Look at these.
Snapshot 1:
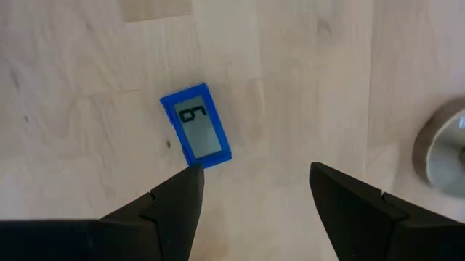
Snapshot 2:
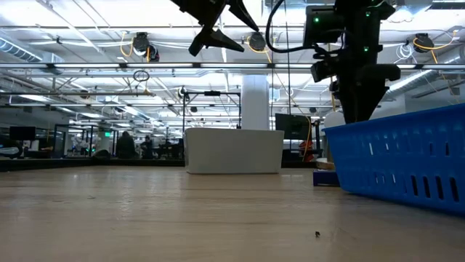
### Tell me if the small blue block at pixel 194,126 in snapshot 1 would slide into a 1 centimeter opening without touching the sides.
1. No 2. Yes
1

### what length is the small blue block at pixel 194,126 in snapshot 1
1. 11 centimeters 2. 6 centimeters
2

